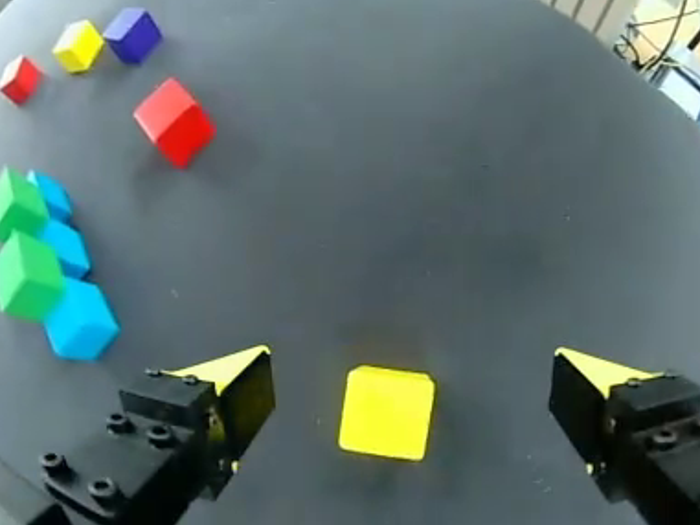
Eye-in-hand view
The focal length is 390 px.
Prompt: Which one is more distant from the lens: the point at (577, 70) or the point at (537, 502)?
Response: the point at (577, 70)

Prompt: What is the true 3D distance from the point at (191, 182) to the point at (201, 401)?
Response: 15.0 cm

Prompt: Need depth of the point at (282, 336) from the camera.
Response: 17.2 cm

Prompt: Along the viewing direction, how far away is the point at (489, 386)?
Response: 15.4 cm

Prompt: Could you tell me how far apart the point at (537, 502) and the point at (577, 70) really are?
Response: 23.8 cm

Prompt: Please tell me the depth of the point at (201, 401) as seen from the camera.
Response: 7.7 cm

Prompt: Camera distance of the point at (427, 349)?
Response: 16.2 cm

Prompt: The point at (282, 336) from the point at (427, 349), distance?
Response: 6.5 cm

